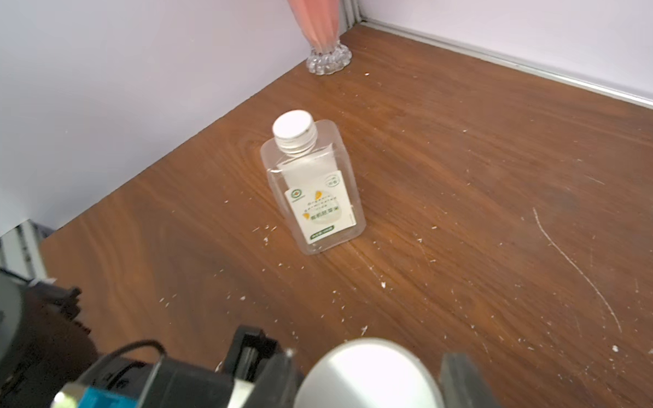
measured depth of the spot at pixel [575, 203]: 40.2 centimeters
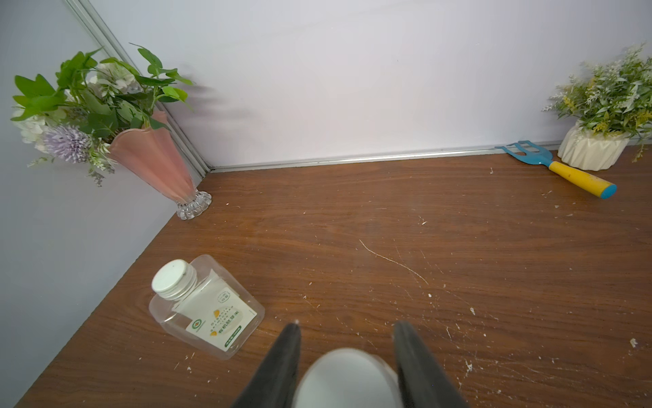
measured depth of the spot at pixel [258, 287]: 40.9 centimeters
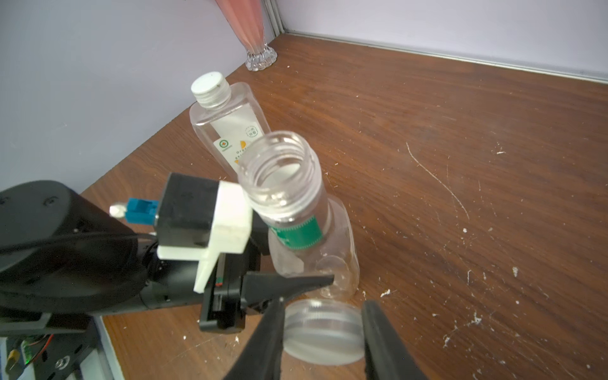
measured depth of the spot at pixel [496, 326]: 20.9 centimeters
